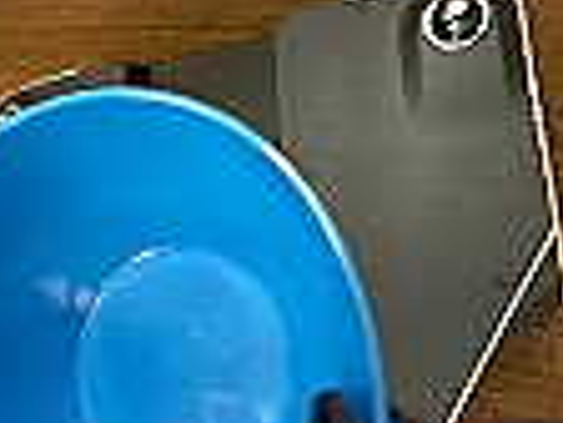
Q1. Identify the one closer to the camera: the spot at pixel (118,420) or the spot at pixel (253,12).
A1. The spot at pixel (118,420)

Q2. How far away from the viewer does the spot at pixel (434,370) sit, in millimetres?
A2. Around 367 mm

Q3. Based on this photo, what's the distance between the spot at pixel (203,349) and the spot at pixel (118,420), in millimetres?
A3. Around 44 mm

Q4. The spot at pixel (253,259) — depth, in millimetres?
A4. Around 170 mm

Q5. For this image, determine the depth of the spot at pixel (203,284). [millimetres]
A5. Around 179 mm

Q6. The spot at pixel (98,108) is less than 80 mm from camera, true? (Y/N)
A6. N

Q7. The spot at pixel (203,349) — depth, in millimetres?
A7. Around 171 mm

